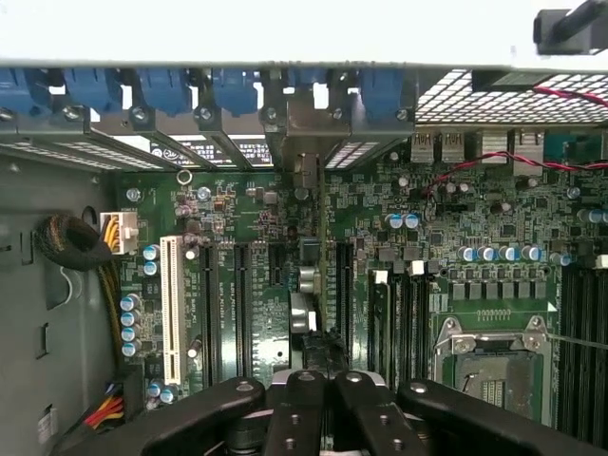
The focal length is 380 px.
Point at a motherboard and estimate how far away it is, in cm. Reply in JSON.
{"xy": [433, 275], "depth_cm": 22.1}
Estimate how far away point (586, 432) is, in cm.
23.9
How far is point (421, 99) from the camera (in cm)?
15.0
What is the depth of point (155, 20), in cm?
7.2
